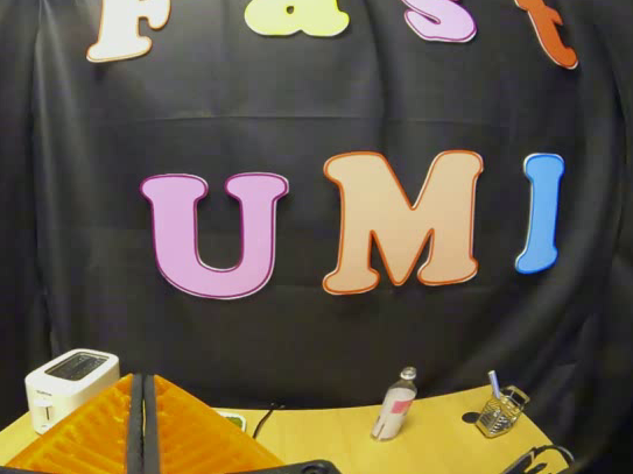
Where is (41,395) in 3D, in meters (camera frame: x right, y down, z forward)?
(-0.450, 0.352, 0.485)

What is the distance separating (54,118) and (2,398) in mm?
868

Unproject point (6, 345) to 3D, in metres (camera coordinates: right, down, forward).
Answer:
(-0.674, 0.319, 0.609)

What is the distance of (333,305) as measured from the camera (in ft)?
2.629

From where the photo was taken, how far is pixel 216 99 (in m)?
0.777

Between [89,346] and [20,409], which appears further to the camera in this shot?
[89,346]

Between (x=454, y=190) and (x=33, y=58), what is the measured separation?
1.203 metres

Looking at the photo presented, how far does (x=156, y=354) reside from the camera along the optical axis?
0.818 metres

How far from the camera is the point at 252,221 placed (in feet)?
2.561

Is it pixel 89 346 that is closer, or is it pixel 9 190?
pixel 9 190

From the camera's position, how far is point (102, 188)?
30.85 inches

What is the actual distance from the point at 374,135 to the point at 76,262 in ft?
2.591

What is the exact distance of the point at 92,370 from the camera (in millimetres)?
607

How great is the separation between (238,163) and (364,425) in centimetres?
73.4

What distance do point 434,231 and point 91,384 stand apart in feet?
2.515

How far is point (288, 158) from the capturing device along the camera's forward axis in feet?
2.546

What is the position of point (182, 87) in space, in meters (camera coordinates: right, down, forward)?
(-0.293, -0.405, 0.779)

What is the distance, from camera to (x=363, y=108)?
0.772 m

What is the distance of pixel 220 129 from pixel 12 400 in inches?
35.40

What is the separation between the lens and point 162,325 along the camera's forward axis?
81.0 cm
